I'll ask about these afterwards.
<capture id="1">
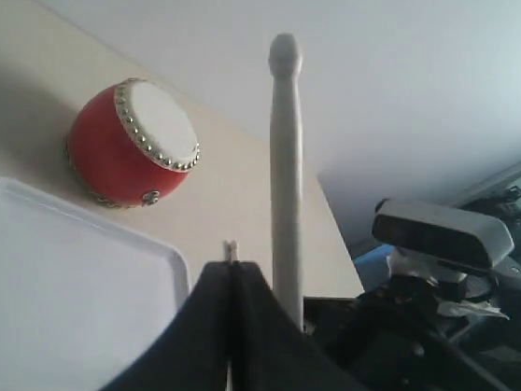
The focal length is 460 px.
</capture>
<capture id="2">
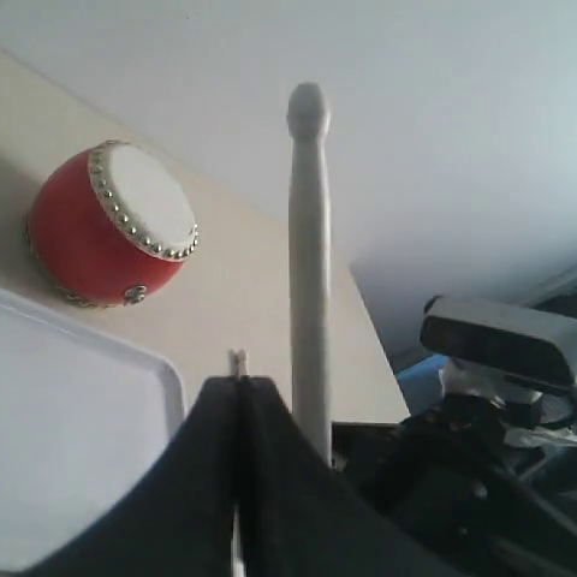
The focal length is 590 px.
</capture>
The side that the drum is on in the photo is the left.
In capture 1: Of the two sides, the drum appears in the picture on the left.
